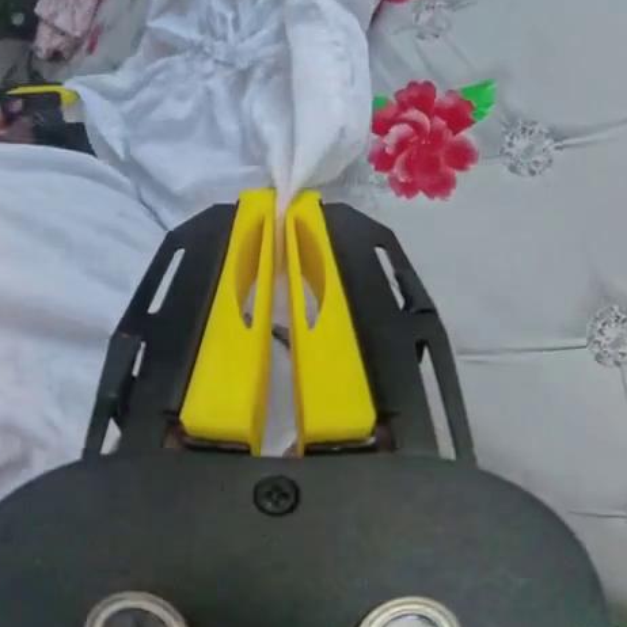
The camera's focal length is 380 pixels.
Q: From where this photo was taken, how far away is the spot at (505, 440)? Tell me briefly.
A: From the lens, the spot at (505, 440) is about 10.9in away.
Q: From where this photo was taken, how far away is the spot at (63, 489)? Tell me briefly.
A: From the lens, the spot at (63, 489) is about 1.9in away.
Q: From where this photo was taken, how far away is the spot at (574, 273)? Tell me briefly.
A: From the lens, the spot at (574, 273) is about 9.4in away.
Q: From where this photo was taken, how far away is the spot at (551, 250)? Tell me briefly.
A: From the lens, the spot at (551, 250) is about 9.6in away.
